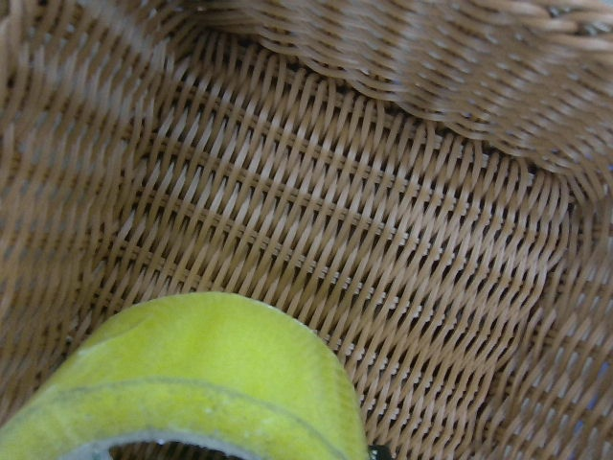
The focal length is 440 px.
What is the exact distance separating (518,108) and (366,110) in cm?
5.5

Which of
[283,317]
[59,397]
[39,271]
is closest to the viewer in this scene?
[59,397]

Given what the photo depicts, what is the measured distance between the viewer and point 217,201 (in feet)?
0.578

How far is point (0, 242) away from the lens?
137mm

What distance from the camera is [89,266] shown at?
0.173 m

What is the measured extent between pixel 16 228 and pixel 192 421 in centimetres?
9.0

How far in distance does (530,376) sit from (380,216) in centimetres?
8.9

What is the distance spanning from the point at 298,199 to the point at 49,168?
8.7 cm

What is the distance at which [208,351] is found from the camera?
0.353 feet

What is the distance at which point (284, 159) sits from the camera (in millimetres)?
177

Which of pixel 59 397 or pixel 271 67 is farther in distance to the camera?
pixel 271 67

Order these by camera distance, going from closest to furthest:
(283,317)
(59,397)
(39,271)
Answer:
1. (59,397)
2. (283,317)
3. (39,271)

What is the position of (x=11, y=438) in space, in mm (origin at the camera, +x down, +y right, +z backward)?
(45, -65, -97)

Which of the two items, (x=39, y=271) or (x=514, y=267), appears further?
(x=514, y=267)

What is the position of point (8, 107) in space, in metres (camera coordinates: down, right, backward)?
(-0.034, -0.082, -0.122)

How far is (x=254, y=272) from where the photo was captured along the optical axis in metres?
0.180

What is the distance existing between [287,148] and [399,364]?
0.102 metres

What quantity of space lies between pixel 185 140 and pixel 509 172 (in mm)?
131

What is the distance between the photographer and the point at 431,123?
0.177m

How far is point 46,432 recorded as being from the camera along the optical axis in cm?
9.6

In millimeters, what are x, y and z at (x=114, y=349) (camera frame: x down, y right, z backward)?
(29, -47, -109)

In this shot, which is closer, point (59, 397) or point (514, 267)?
point (59, 397)

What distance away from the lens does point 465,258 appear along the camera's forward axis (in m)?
0.185
